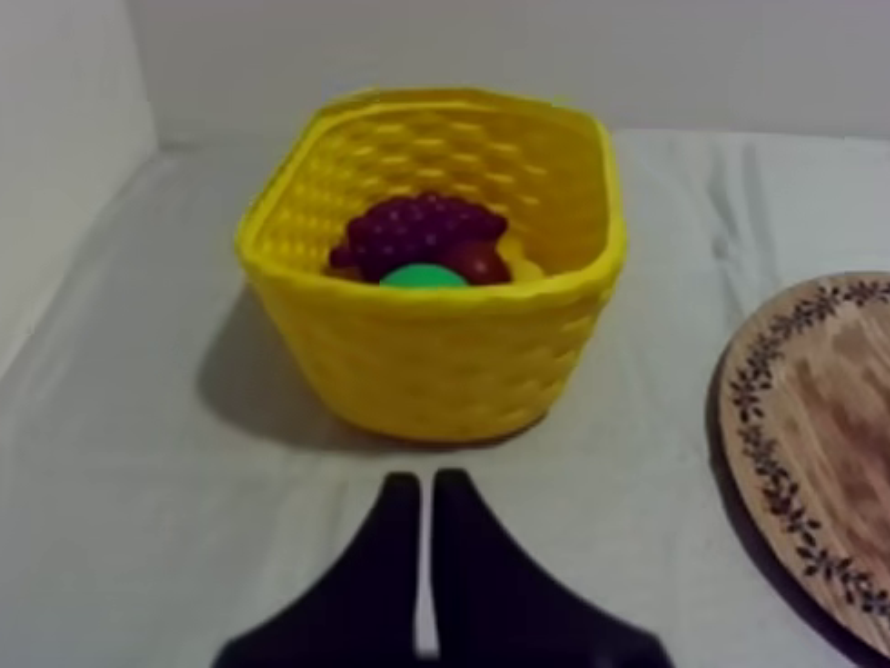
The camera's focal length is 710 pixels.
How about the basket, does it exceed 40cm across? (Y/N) N
